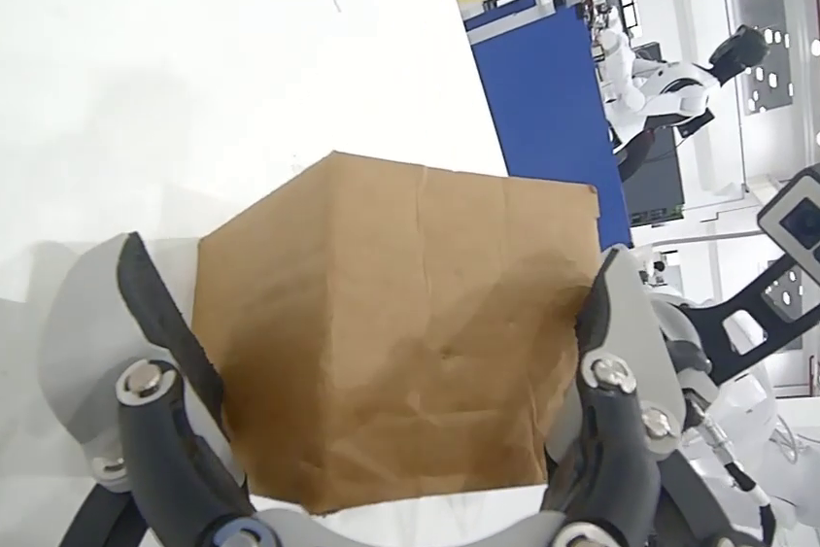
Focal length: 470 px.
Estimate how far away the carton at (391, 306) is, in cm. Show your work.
Actual size: about 8.1 cm
Opposite edges: (366, 504), (410, 164)
Size in pixels = sqrt((410 - 366)^2 + (504 - 164)^2) = 343 px
Depth = focal length * actual size / size in pixels = 470 * 8.1 / 343 = 11.1 cm
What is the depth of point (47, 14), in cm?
13.0
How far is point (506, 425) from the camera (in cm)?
11.7
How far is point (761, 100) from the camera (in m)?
7.192
